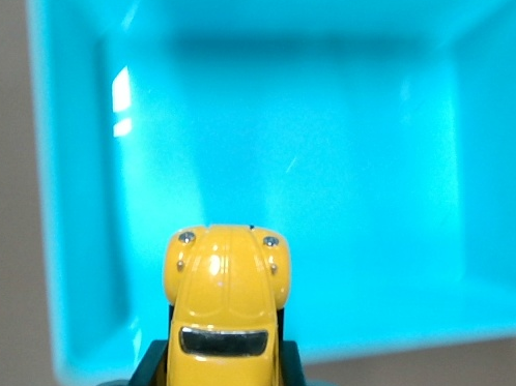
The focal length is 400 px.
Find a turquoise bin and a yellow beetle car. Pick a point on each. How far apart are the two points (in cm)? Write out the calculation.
Turquoise bin: at (375, 115), depth ≈ 34.9 cm
Yellow beetle car: at (227, 272), depth ≈ 14.6 cm
Offset in the image plane ≈ 16.0 cm
Depth offset = 34.9 - 14.6 = 20.3 cm
Straight-line distance = sqrt(offset in the image plane^2 + depth offset^2) = sqrt(16.0^2 + 20.3^2) = 25.8 cm
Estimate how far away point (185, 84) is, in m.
0.324
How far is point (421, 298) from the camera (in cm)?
33.1
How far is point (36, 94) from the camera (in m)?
0.309
